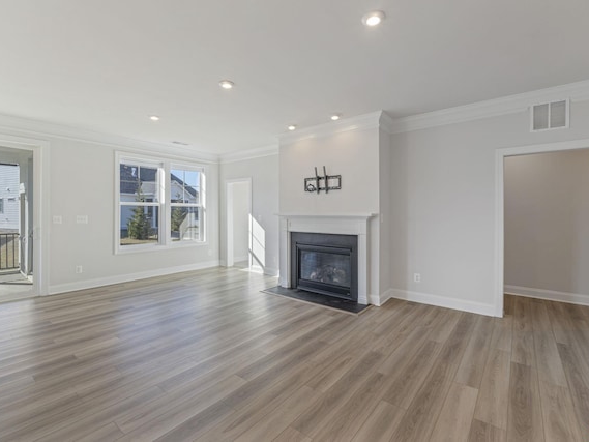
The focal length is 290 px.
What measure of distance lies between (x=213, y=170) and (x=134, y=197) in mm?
1900

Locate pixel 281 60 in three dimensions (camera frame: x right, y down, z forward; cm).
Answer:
(-12, -147, 267)

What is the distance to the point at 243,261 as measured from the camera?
7.78 m

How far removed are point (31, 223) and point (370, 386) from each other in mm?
5456

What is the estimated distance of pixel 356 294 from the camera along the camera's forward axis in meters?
4.19

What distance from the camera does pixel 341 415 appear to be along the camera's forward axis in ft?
6.12

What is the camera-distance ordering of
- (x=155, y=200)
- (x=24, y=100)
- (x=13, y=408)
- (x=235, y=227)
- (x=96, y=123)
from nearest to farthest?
(x=13, y=408), (x=24, y=100), (x=96, y=123), (x=155, y=200), (x=235, y=227)

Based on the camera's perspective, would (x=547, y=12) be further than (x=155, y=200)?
No

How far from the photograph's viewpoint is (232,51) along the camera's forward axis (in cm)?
251

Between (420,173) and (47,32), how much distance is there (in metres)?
4.24

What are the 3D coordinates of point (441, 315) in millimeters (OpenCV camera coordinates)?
(1866, 1195, 3653)

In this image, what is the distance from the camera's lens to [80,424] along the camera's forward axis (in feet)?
5.92

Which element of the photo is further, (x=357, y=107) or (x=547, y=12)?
(x=357, y=107)

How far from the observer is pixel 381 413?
6.16 feet

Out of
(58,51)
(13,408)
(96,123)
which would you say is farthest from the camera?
(96,123)

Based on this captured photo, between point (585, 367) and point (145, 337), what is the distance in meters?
4.01

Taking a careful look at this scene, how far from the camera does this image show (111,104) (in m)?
3.78

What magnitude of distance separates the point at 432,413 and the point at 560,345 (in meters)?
1.92

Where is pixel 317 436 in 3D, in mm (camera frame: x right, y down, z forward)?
(134, 1250, 1688)

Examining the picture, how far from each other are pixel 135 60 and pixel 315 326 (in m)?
3.22

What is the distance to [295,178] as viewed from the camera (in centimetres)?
495

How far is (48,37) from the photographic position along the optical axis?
2.35 m

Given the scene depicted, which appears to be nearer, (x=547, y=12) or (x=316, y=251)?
(x=547, y=12)
